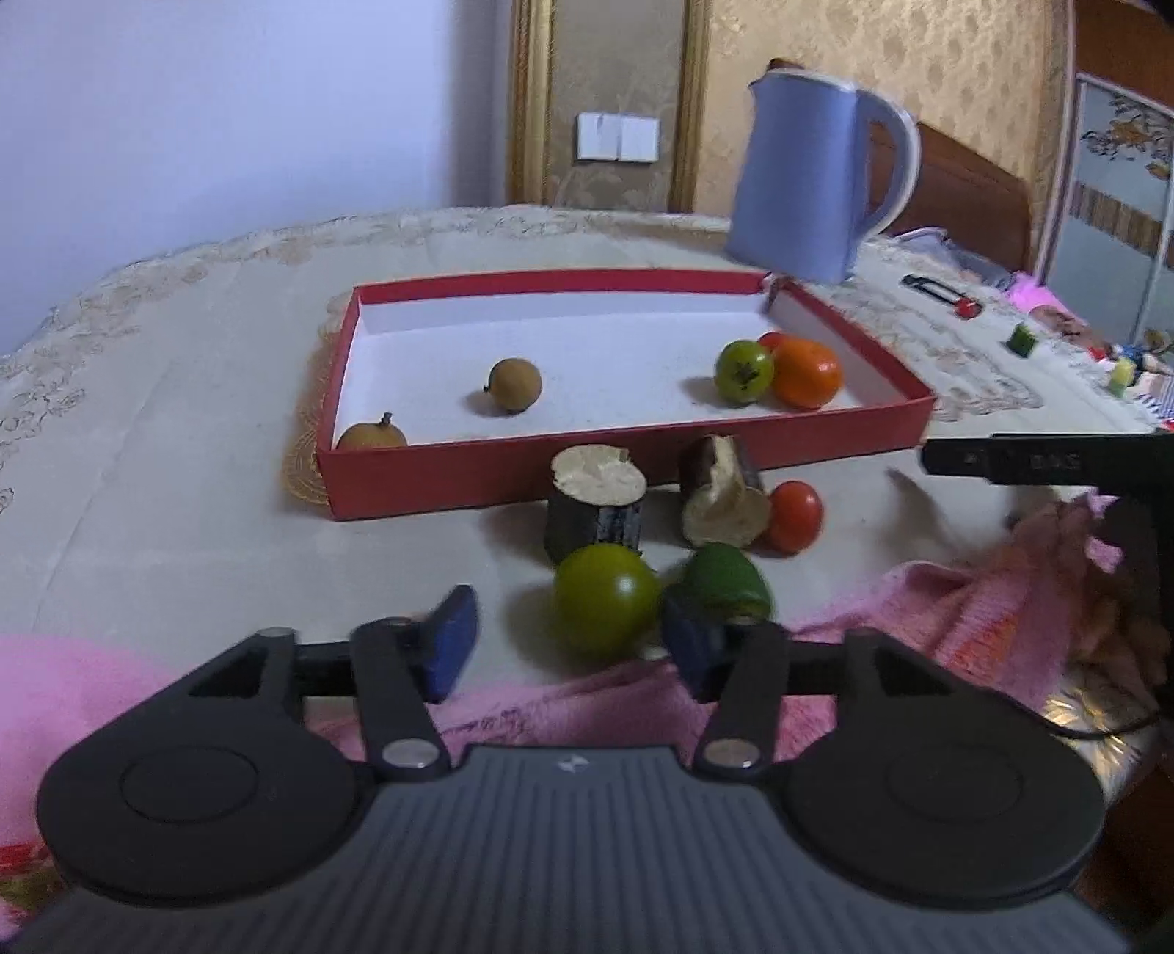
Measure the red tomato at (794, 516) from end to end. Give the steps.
Real span: about 3.0 cm
Edge pixels: (785, 556), (803, 481)
Span in pixels = sqrt((803 - 785)^2 + (556 - 481)^2) = 77 px
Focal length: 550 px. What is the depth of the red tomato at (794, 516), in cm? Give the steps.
Depth = focal length * real span / span in pixels = 550 * 3.0 / 77 = 21.4 cm
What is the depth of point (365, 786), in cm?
5.5
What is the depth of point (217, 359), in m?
0.32
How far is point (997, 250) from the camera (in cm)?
158.0
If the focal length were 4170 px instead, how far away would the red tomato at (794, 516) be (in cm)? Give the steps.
Depth = focal length * real span / span in pixels = 4170 * 3.0 / 77 = 162.5 cm
